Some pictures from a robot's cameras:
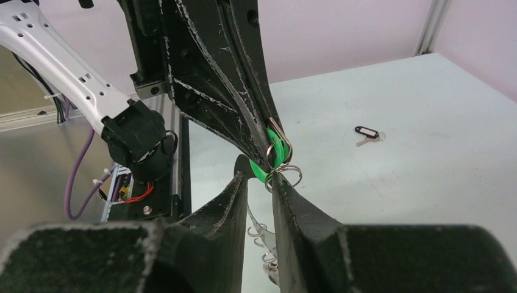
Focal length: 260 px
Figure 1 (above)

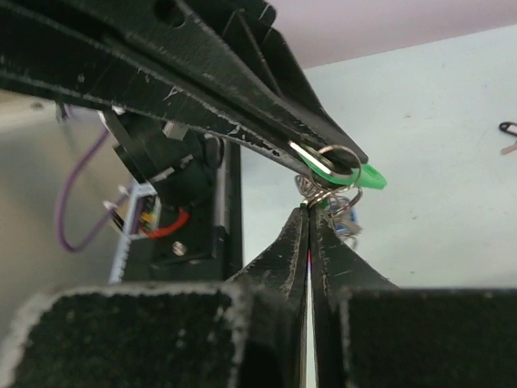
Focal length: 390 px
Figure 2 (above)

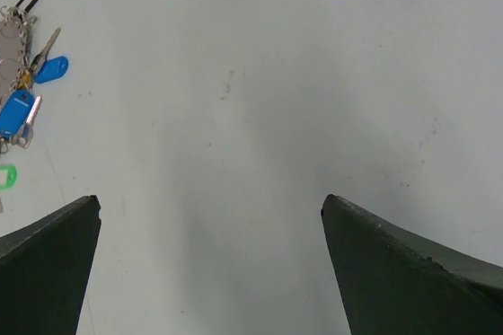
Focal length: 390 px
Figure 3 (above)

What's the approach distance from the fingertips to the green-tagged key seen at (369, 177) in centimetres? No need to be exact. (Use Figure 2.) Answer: Around 1 centimetre
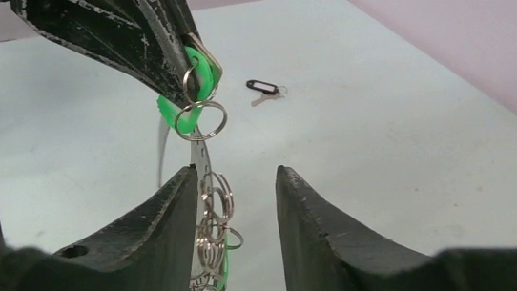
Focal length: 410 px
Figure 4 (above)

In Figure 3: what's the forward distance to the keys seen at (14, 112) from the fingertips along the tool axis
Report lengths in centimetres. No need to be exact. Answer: Around 19 centimetres
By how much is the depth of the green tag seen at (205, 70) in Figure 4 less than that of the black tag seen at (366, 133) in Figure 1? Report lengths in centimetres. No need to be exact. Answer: 37 centimetres
